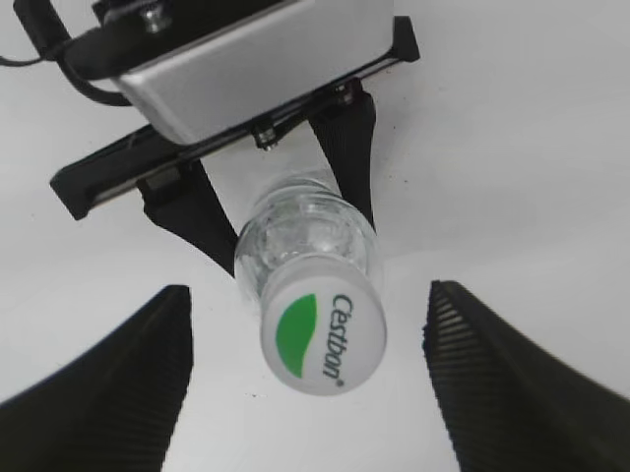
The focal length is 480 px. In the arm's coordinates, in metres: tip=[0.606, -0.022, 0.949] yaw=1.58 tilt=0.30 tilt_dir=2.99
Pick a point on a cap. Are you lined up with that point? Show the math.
Cap: pixel (324, 344)
Going straight down, the gripper lands at: (312, 319)
Offset right in the picture ≈ 0.002 m
Offset up in the picture ≈ -0.004 m
Picture right, in the arm's axes = (cos(yaw), sin(yaw)) = (cos(1.58), sin(1.58)) = (-0.009, 1.000)
Picture up, in the arm's axes = (-sin(yaw), cos(yaw)) = (-1.000, -0.009)
Move = offset right × picture right + offset up × picture up = 0.002 × (-0.009, 1.000) + (-0.004) × (-1.000, -0.009) = (0.004, 0.002) m
Goal = tip + move = (0.606, -0.022) + (0.004, 0.002) = (0.610, -0.020) m
Length of the move = √(0.004² + 0.002²) = 0.004 m
Lined up (within 0.02 m)? 0.004 < 0.02, so yes
